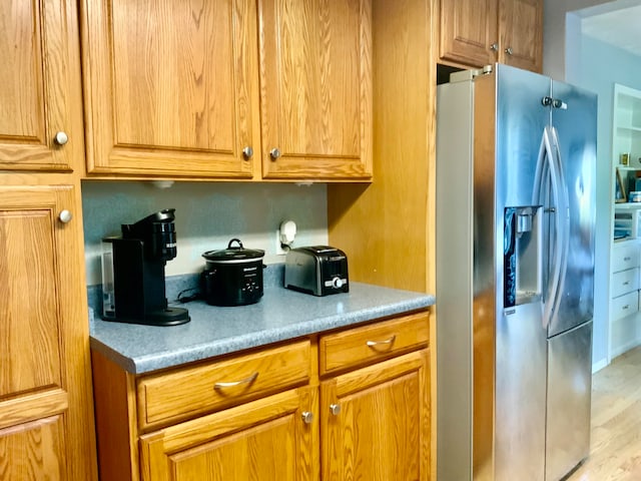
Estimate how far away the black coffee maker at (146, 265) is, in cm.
158.6
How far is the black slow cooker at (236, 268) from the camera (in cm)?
182.4
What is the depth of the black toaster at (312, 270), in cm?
200.6
